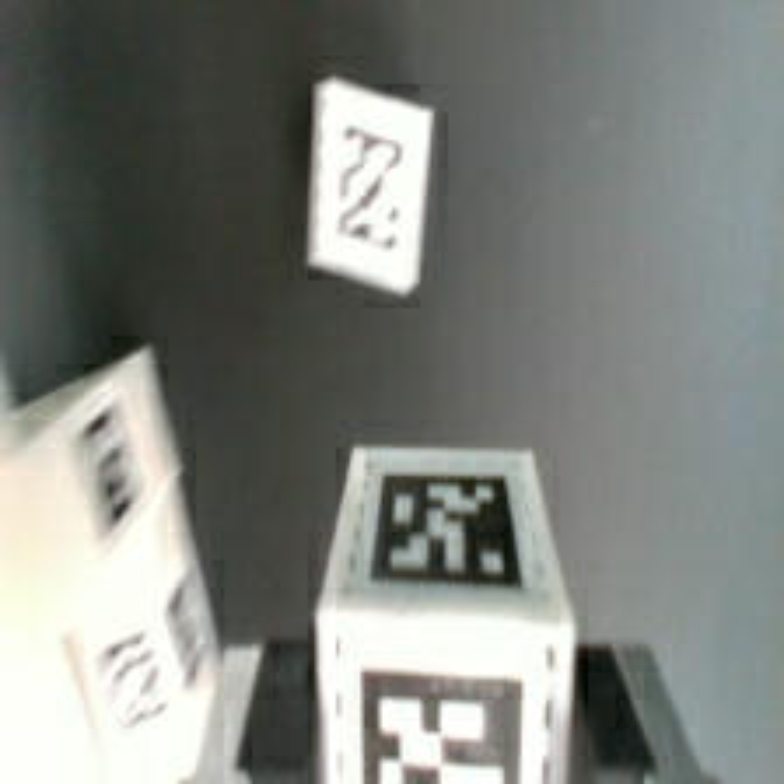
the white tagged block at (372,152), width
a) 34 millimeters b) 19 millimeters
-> a) 34 millimeters
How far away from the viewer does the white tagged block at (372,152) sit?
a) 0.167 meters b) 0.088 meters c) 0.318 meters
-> a) 0.167 meters
